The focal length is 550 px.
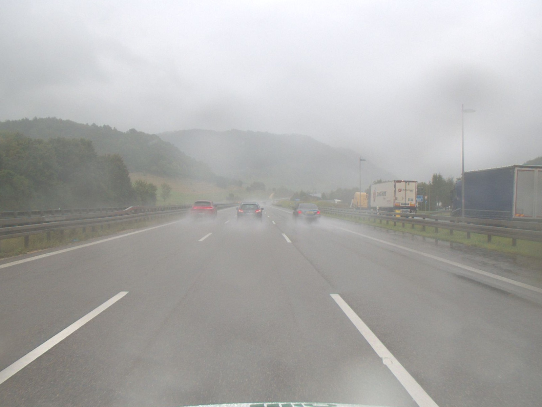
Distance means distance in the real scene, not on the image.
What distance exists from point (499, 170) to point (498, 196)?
216 cm

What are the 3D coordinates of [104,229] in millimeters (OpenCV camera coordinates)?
(-7928, 1181, 25907)

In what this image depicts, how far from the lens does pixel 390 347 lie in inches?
235

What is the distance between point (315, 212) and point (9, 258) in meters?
26.4

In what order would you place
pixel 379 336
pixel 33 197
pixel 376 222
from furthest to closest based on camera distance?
pixel 33 197 > pixel 376 222 > pixel 379 336

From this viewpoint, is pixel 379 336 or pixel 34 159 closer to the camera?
pixel 379 336

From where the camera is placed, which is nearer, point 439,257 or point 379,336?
point 379,336

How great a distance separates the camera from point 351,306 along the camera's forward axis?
803 centimetres

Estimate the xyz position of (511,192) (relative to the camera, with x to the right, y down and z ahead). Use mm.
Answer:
(14242, -645, 32544)

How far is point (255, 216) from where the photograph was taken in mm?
36520

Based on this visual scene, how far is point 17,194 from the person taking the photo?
69012 millimetres

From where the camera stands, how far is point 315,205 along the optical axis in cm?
3916

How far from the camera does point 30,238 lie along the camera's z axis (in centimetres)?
1762

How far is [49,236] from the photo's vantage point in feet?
64.2

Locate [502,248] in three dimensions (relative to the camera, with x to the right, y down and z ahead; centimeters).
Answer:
(764, 142, 1816)

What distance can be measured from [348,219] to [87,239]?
3049cm

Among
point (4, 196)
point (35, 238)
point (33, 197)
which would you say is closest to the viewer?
point (35, 238)

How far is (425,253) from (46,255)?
36.7ft

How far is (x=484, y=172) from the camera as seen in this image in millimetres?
36439

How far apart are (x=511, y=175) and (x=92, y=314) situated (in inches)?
1191

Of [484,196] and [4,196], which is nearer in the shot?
[484,196]

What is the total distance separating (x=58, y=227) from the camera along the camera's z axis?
63.9ft

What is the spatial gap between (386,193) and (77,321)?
189 feet
